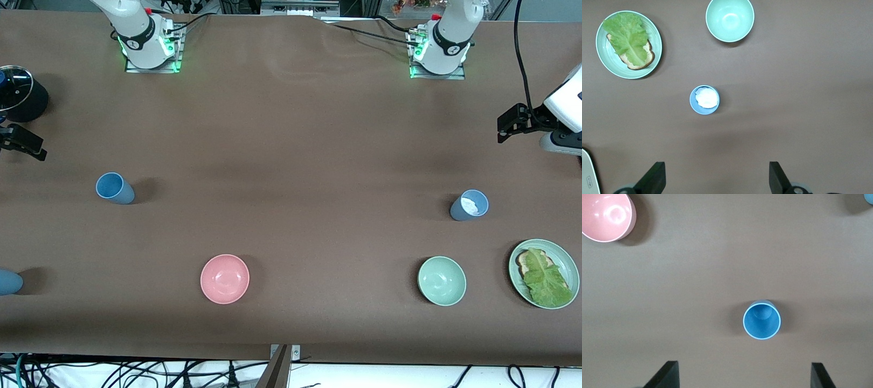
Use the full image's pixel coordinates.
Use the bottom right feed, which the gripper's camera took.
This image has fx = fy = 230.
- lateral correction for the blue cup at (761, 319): Right.
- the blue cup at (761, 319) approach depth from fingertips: 39.7 cm.
